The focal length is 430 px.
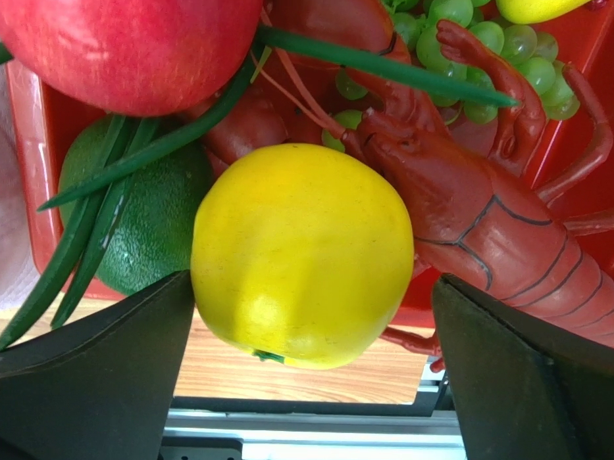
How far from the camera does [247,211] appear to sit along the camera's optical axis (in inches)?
4.99

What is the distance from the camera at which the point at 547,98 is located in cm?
21.2

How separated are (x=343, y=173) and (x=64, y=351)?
0.09 meters

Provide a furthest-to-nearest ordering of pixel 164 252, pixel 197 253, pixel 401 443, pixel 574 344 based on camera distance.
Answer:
pixel 401 443 → pixel 164 252 → pixel 197 253 → pixel 574 344

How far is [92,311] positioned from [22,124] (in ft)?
0.55

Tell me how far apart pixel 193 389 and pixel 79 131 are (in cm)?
24.2

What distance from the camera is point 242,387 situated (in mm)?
352

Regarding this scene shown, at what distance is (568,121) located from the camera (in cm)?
25.1

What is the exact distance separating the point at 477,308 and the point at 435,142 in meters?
0.08

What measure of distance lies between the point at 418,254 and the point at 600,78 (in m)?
0.16

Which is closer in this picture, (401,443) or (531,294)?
(531,294)

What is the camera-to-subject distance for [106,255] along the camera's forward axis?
16.5 centimetres

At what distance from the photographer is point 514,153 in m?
0.18

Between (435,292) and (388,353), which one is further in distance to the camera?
(388,353)

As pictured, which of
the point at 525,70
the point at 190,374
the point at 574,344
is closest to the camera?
the point at 574,344

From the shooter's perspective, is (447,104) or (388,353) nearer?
(447,104)

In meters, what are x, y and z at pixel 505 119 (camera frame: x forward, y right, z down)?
(0.175, 0.083, -0.046)

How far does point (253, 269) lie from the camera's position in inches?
4.90

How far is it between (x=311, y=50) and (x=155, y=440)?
0.12 meters

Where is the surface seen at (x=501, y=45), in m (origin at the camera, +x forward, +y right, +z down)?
(0.195, 0.090, -0.086)

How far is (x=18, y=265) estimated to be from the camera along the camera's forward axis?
19.6cm

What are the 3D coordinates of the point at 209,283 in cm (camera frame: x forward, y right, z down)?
(13.2, -3.0, 1.7)

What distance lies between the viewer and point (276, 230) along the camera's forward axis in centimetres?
12.4
